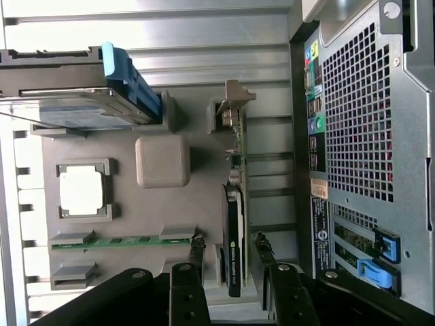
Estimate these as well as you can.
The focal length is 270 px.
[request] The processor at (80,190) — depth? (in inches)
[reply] roughly 10.5 inches
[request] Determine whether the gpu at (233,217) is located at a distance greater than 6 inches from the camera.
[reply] yep
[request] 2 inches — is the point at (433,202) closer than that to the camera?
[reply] nope
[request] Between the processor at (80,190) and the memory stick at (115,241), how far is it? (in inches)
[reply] roughly 2.5 inches
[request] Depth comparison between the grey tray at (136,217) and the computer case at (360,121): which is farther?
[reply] the grey tray
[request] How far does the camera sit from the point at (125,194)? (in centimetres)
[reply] roughly 28.4 centimetres
